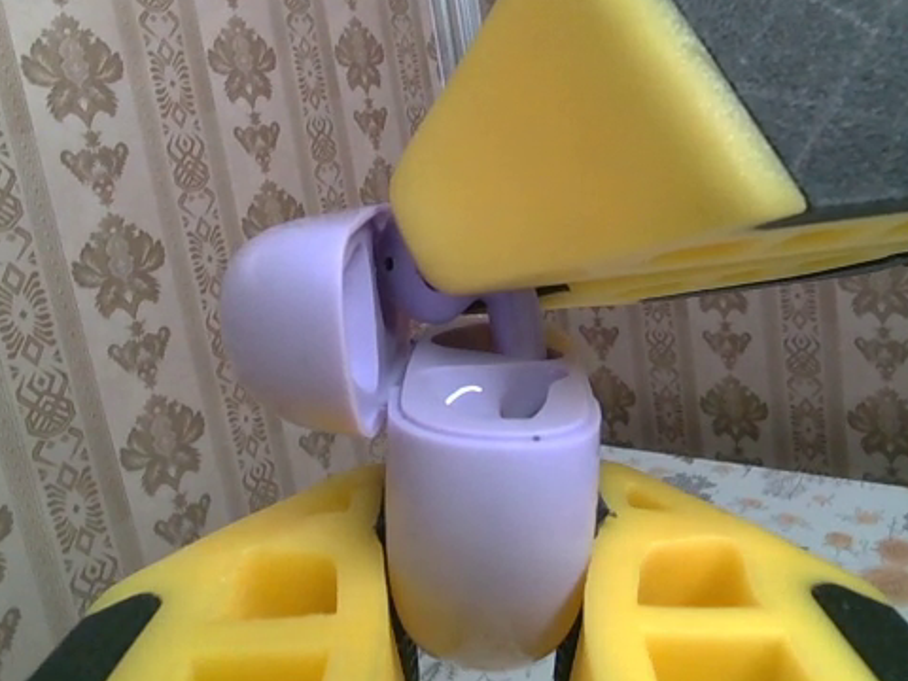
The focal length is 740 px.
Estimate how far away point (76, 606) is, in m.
0.482
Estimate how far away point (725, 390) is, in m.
0.754
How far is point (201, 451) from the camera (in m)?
0.563
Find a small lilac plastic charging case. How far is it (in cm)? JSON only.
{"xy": [490, 477], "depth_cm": 6.1}
